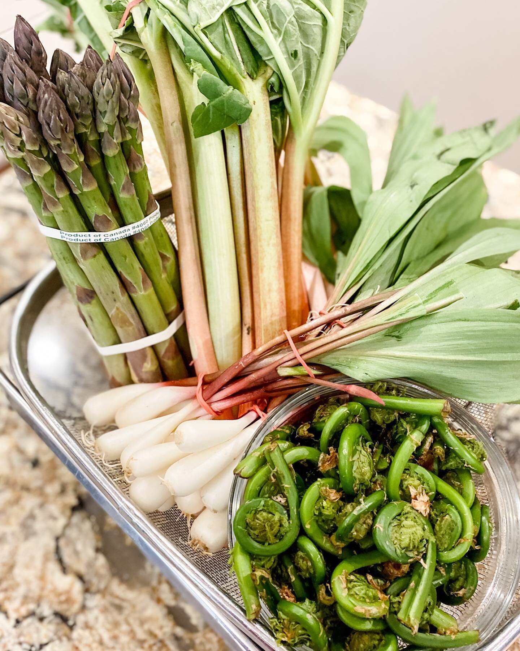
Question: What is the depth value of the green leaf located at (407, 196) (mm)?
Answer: ~485 millimeters

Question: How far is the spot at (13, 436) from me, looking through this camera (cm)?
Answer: ~54 centimeters

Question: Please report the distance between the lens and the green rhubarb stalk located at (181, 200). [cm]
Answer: ~48 centimeters

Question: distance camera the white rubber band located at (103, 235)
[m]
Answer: ~0.44 meters

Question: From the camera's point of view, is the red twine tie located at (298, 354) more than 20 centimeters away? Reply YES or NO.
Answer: YES

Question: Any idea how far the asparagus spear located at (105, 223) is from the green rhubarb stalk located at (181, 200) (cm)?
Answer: ~6 centimeters

